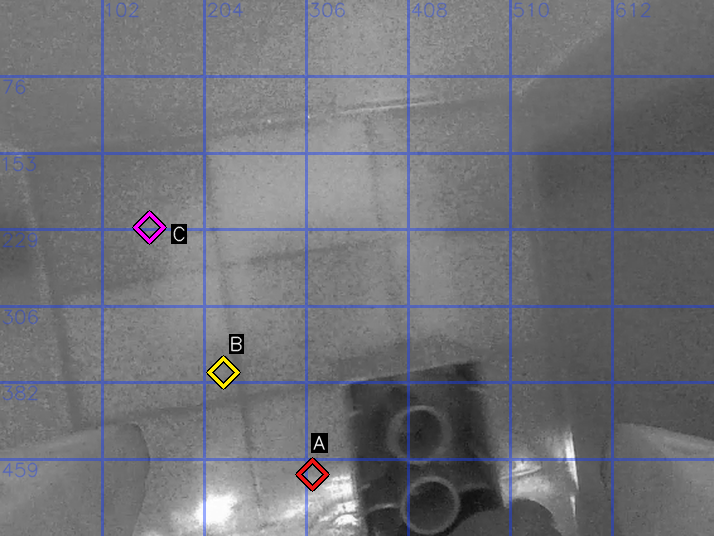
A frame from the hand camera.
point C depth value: 5.7 inches
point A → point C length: 3.5 inches
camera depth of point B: 5.8 inches
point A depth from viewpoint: 5.9 inches
